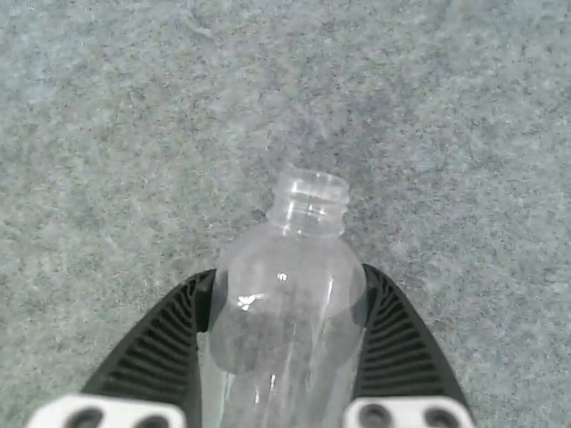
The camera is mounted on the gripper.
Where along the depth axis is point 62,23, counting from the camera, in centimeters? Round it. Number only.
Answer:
23
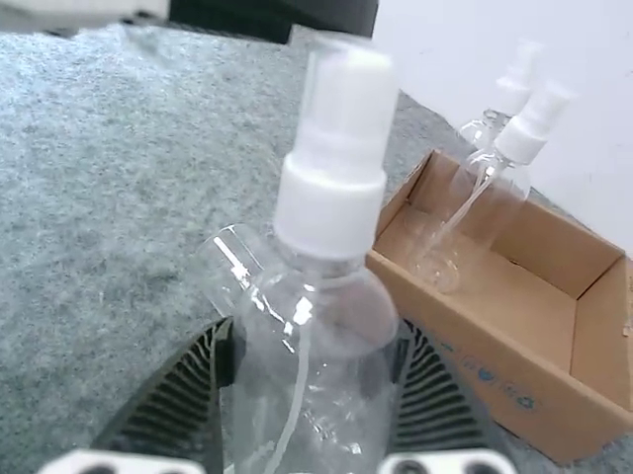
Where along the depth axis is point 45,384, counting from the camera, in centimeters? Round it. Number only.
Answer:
19
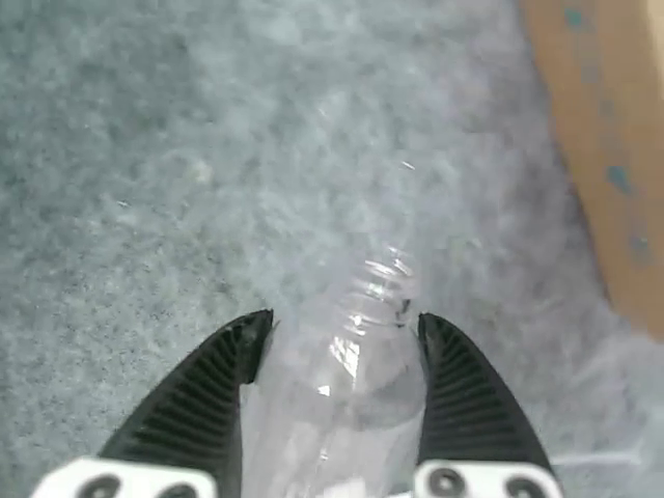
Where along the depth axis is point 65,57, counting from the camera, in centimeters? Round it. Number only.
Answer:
14
